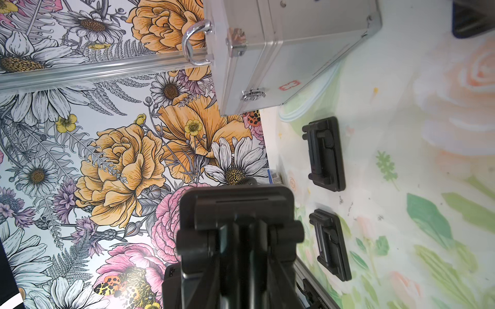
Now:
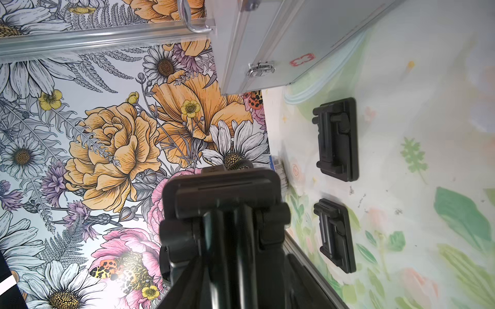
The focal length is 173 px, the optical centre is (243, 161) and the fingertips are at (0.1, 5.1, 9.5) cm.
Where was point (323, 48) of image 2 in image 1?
[306, 76]
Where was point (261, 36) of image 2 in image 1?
[250, 71]
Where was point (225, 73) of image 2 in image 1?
[223, 99]
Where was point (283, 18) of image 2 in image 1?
[267, 57]
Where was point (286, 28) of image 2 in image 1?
[270, 64]
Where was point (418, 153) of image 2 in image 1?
[389, 164]
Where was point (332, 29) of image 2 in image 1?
[310, 63]
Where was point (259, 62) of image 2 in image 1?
[251, 89]
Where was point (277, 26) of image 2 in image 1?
[262, 64]
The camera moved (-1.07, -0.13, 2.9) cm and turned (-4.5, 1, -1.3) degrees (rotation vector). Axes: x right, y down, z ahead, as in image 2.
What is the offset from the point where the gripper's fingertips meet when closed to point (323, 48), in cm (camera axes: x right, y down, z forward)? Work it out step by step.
Match in image 1: (306, 76)
Lens distortion: small
With the camera's turn undone = (306, 76) rotated by (4.5, -1, 1.3) degrees = (307, 61)
Disparity in x = 307 − 323 = -16 px
Pixels from centre = 307 − 243 = 64 px
Depth = (focal length × move right − pixels from centre × move ahead) / disparity = (173 × (-1.07) − 64 × 2.9) / (-16) = (-185.11 − 185.6) / (-16) = -370.71 / (-16) = 23.2 cm
Right of the camera ≈ 10.8 cm
Down from the camera ≈ -14.1 cm
From the fingertips = (right, down, depth) − fingertips = (10.8, -14.1, 23.2) − (0.1, 5.1, 9.5) = (10.7, -19.2, 13.7) cm
Between the fingers? no
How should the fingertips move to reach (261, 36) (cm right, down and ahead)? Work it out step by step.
Match in image 1: (250, 71)
Lens distortion: small
With the camera's turn undone = (250, 71) rotated by (4.5, -1, 1.3) degrees = (250, 53)
Disparity in y = 53 − 36 = 17 px
Pixels from centre = 53 − 161 = -108 px
Depth = (focal length × move down − pixels from centre × move ahead) / disparity = (173 × (-0.13) − (-108) × 2.9) / 17 = (-22.49 − (-313.2)) / 17 = 290.71 / 17 = 17.1 cm
Right of the camera ≈ 1.8 cm
Down from the camera ≈ -11.6 cm
From the fingertips = (right, down, depth) − fingertips = (1.8, -11.6, 17.1) − (0.1, 5.1, 9.5) = (1.7, -16.7, 7.6) cm
Between the fingers? no
